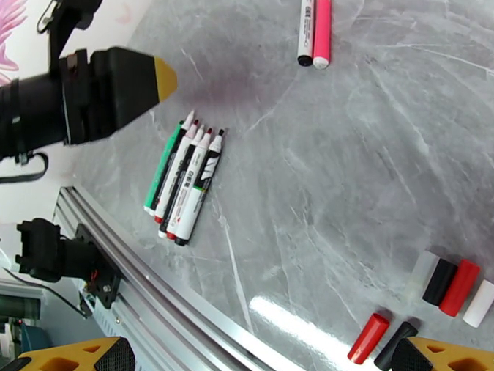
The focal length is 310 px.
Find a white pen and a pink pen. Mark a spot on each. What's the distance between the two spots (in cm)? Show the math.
White pen: at (199, 154), depth ≈ 33.3 cm
Pink pen: at (321, 55), depth ≈ 26.7 cm
Gap across the image ≈ 15.3 cm
Depth gap = 33.3 - 26.7 = 6.6 cm
Straight-line distance = sqrt(gap across the image^2 + depth gap^2) = sqrt(15.3^2 + 6.6^2) = 16.7 cm
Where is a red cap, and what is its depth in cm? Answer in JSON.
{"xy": [378, 324], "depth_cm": 19.5}
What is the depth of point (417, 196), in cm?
21.0
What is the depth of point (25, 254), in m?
0.326
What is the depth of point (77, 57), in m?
0.159
